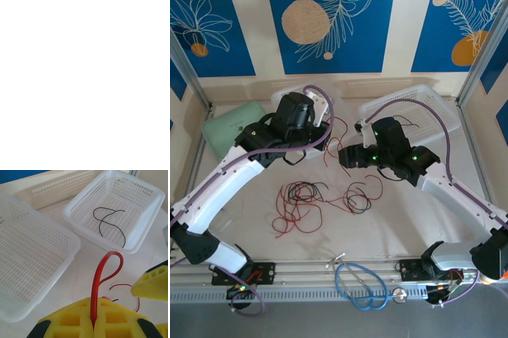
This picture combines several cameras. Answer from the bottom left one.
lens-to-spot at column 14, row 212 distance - 48.2 centimeters
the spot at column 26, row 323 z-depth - 38.1 centimeters
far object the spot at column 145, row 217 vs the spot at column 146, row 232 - the spot at column 145, row 217
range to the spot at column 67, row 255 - 46.7 centimeters
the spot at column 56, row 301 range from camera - 41.2 centimeters
